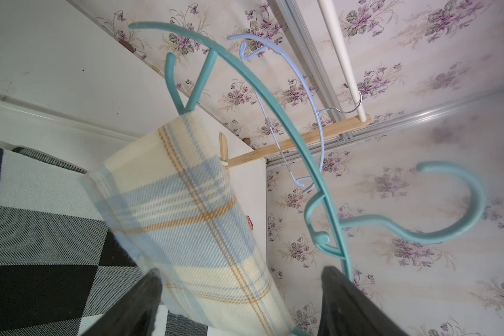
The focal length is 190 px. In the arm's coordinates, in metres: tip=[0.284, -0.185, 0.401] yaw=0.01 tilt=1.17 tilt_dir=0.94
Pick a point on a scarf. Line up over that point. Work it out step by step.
Scarf: pixel (196, 235)
Where the gripper would land: (51, 255)
Error right in the picture ≈ 0.034 m
Error up in the picture ≈ 0.021 m
Picture right, in the arm's axes = (cos(yaw), sin(yaw)) = (cos(0.01), sin(0.01)) = (1.000, 0.010)
Picture up, in the arm's axes = (-sin(yaw), cos(yaw)) = (-0.010, 1.000)
Move = error right × picture right + error up × picture up = 0.034 × (1.000, 0.010) + 0.021 × (-0.010, 1.000) = (0.034, 0.021) m
Target = tip + move = (0.284, -0.185) + (0.034, 0.021) = (0.318, -0.164) m
Distance to move = √(0.034² + 0.021²) = 0.040 m
Lined up before the move (within 0.02 m)? 0.040 ≥ 0.02, so no
